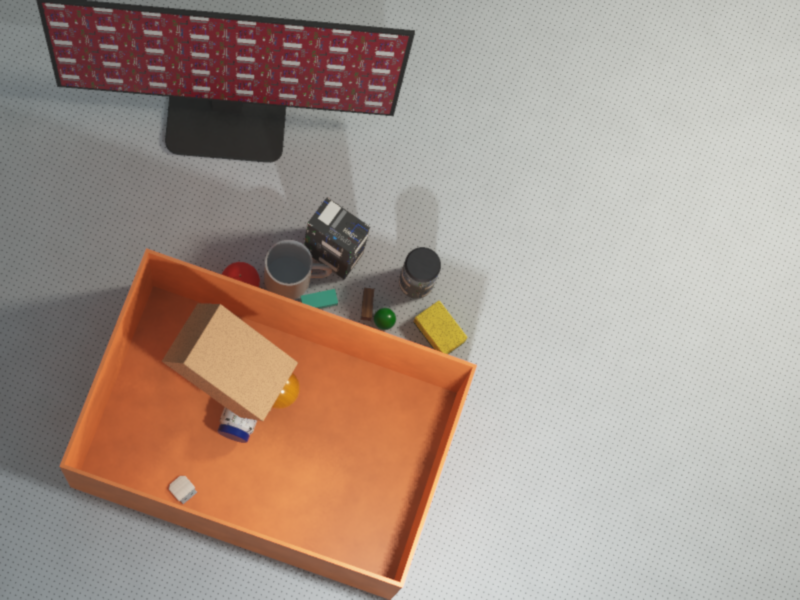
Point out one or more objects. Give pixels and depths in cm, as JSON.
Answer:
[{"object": "monitor", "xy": [225, 69], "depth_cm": 313.8}, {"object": "plug", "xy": [182, 489], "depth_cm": 317.8}]

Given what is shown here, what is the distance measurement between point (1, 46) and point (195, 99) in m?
0.378

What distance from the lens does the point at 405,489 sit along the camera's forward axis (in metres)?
3.223

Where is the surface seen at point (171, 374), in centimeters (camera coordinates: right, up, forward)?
(-41.2, -13.4, 323.6)

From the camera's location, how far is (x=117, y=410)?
321.0 cm

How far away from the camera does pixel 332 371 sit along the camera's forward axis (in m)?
3.266

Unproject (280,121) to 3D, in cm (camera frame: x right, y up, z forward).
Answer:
(-22.4, 33.5, 337.2)

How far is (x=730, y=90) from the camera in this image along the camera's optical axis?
3.486 m

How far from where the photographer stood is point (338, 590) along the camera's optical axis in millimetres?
3169

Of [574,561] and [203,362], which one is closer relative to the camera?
[203,362]

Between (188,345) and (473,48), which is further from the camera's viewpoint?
(473,48)

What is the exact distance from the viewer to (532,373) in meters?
3.303

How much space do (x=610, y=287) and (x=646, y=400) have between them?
0.223m

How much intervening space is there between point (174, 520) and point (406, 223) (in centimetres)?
70.3

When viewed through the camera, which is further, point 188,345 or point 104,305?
point 104,305

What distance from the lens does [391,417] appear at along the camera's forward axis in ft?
10.676

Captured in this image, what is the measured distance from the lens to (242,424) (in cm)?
316.4

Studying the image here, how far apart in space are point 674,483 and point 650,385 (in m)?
0.186
